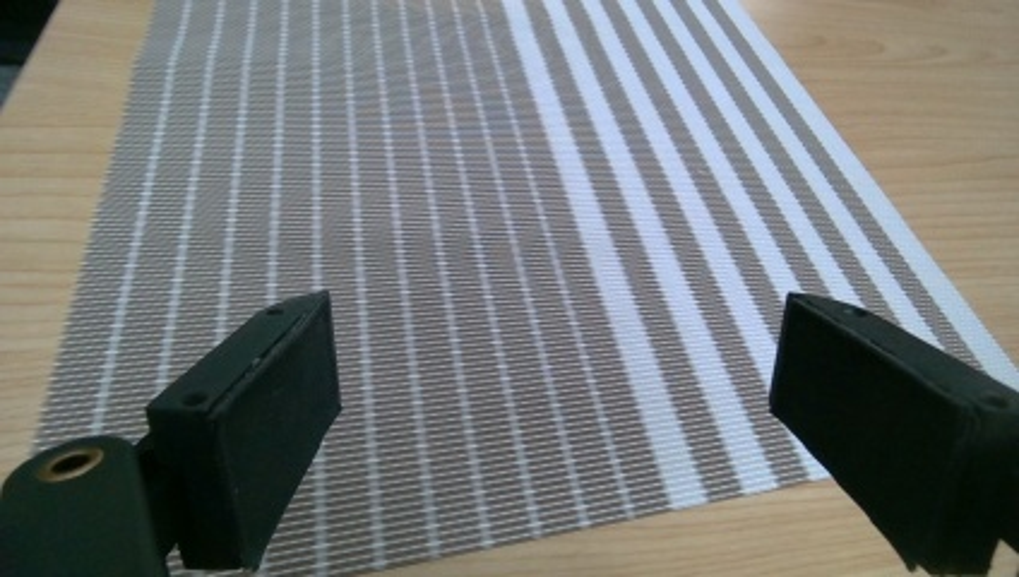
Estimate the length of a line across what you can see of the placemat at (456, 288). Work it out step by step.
Actual span ≈ 30.5 cm
Edges: (78, 288), (957, 288)
Apparent span = 957 - 78 = 879 px
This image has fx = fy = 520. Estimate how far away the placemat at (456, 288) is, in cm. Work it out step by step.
Distance = focal length * actual span / apparent span = 520 * 30.5 / 879 = 18.0 cm
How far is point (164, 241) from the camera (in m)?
0.156
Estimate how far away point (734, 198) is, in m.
0.211
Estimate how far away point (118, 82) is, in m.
0.187
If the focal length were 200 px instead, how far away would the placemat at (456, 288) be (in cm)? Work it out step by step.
Distance = focal length * actual span / apparent span = 200 * 30.5 / 879 = 6.9 cm
